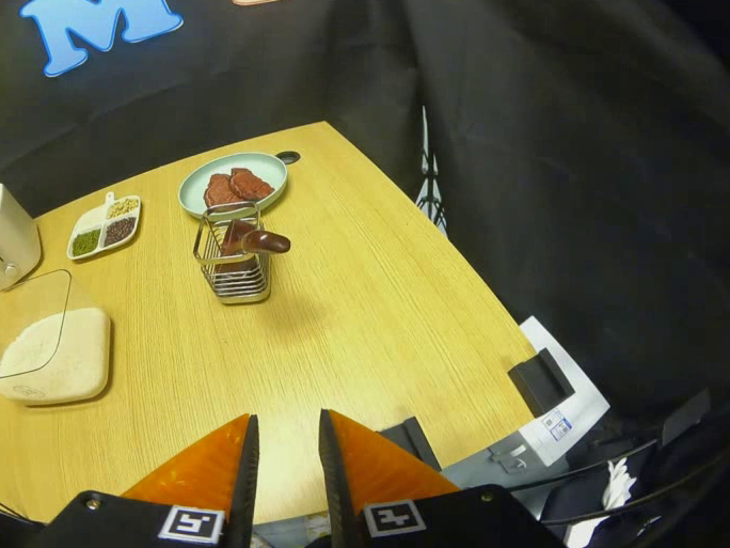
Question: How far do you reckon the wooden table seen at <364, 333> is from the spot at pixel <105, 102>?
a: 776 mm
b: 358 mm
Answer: a

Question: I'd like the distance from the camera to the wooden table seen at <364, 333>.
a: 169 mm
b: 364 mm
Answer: b

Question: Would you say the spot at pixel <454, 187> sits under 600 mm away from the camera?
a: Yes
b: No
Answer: b

